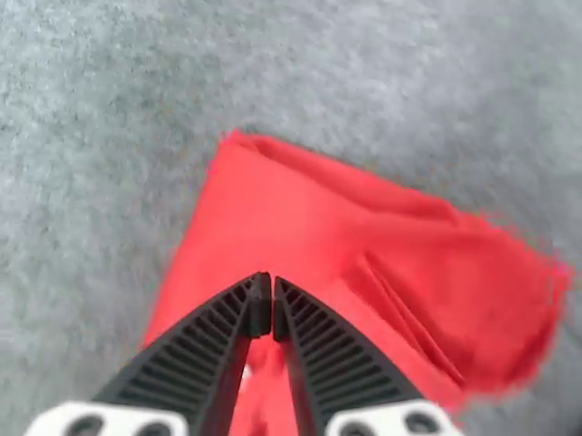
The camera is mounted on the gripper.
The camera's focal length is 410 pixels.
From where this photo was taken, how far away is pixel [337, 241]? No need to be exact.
20 centimetres

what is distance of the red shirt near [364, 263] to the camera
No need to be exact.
20 centimetres

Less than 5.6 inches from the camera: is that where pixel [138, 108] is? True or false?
false

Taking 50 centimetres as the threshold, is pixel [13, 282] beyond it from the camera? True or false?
false

